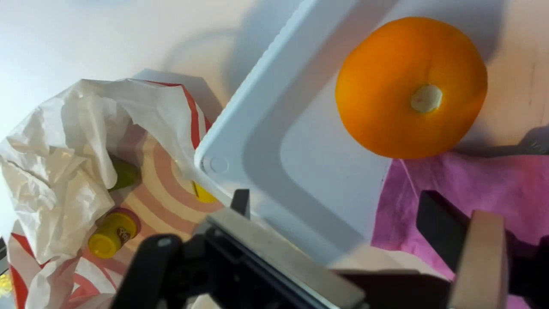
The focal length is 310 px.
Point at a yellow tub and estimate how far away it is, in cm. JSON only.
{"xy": [113, 233], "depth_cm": 41.3}
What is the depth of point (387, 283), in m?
0.089
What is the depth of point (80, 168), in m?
0.321
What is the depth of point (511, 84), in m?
0.197
